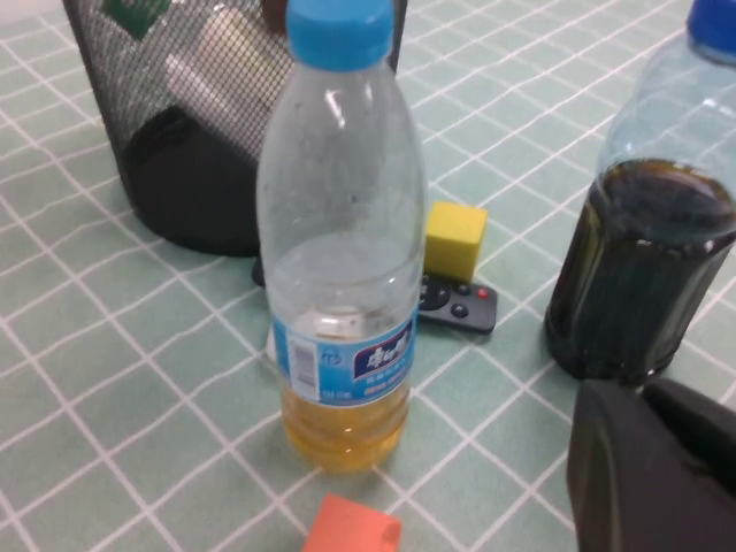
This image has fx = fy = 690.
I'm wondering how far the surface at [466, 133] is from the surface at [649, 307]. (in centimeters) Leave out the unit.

26.0

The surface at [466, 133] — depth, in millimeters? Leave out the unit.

550

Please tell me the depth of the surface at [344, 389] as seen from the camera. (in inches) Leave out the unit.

11.3

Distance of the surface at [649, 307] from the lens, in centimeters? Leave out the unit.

33.2

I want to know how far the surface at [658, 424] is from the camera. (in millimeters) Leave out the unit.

94

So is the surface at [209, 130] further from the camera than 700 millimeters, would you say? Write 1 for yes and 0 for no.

0

